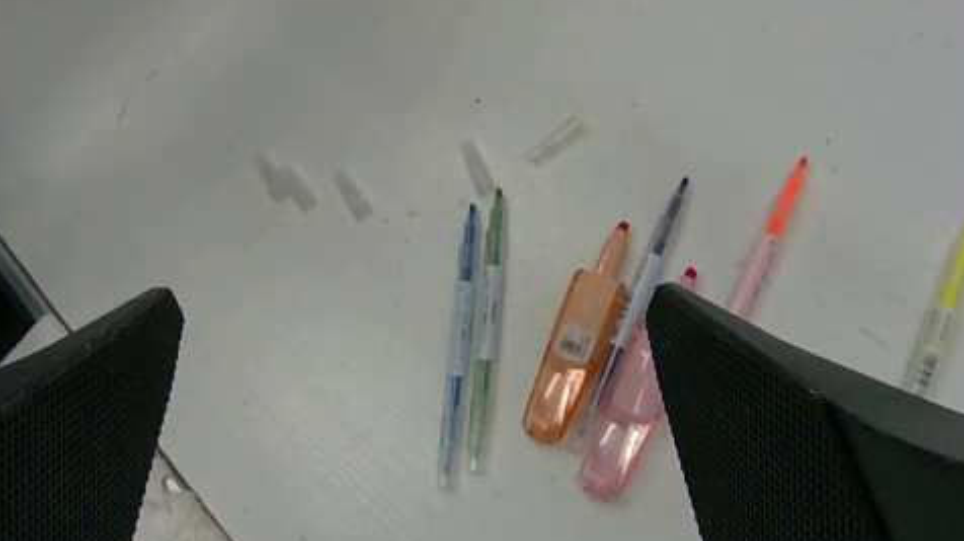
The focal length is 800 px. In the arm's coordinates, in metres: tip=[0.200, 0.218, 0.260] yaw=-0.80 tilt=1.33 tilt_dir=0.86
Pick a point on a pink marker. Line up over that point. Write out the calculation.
Pink marker: at (632, 410)
Where the gripper would land: (594, 448)
Offset right in the image ≈ 0.018 m
Offset up in the image ≈ 0.016 m
Image right, in the arm's axes = (cos(yaw), sin(yaw)) = (cos(-0.80), sin(-0.80)) = (0.697, -0.717)
Image up, in the arm's axes = (-sin(yaw), cos(yaw)) = (0.717, 0.697)
Move = offset right × image right + offset up × image up = 0.018 × (0.697, -0.717) + 0.016 × (0.717, 0.697) = (0.024, -0.002) m
Target = tip + move = (0.200, 0.218) + (0.024, -0.002) = (0.224, 0.216) m
Length of the move = √(0.024² + (-0.002)²) = 0.024 m
Already lined up (within 0.02 m)? 0.024 ≥ 0.02, so no
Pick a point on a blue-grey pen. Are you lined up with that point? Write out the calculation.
Blue-grey pen: at (466, 298)
Where the gripper would land: (594, 448)
Offset right in the image ≈ -0.058 m
Offset up in the image ≈ 0.076 m
Image right, in the arm's axes = (cos(yaw), sin(yaw)) = (cos(-0.80), sin(-0.80)) = (0.697, -0.717)
Image up, in the arm's axes = (-sin(yaw), cos(yaw)) = (0.717, 0.697)
Move = offset right × image right + offset up × image up = -0.058 × (0.697, -0.717) + 0.076 × (0.717, 0.697) = (0.014, 0.095) m
Target = tip + move = (0.200, 0.218) + (0.014, 0.095) = (0.214, 0.313) m
Length of the move = √(0.014² + 0.095²) = 0.096 m
Lined up (within 0.02 m)? 0.096 ≥ 0.02, so no
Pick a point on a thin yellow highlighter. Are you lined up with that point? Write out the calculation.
Thin yellow highlighter: at (934, 339)
Where the gripper would land: (594, 448)
Offset right in the image ≈ 0.146 m
Offset up in the image ≈ 0.038 m
Image right, in the arm's axes = (cos(yaw), sin(yaw)) = (cos(-0.80), sin(-0.80)) = (0.697, -0.717)
Image up, in the arm's axes = (-sin(yaw), cos(yaw)) = (0.717, 0.697)
Move = offset right × image right + offset up × image up = 0.146 × (0.697, -0.717) + 0.038 × (0.717, 0.697) = (0.129, -0.078) m
Target = tip + move = (0.200, 0.218) + (0.129, -0.078) = (0.329, 0.140) m
Length of the move = √(0.129² + (-0.078)²) = 0.151 m
Lined up (within 0.02 m)? 0.151 ≥ 0.02, so no
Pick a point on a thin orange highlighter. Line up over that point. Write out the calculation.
Thin orange highlighter: at (596, 294)
Where the gripper would land: (594, 448)
Offset right in the image ≈ 0.007 m
Offset up in the image ≈ 0.070 m
Image right, in the arm's axes = (cos(yaw), sin(yaw)) = (cos(-0.80), sin(-0.80)) = (0.697, -0.717)
Image up, in the arm's axes = (-sin(yaw), cos(yaw)) = (0.717, 0.697)
Move = offset right × image right + offset up × image up = 0.007 × (0.697, -0.717) + 0.070 × (0.717, 0.697) = (0.055, 0.044) m
Target = tip + move = (0.200, 0.218) + (0.055, 0.044) = (0.255, 0.262) m
Length of the move = √(0.055² + 0.044²) = 0.070 m
Already lined up (within 0.02 m)? 0.070 ≥ 0.02, so no
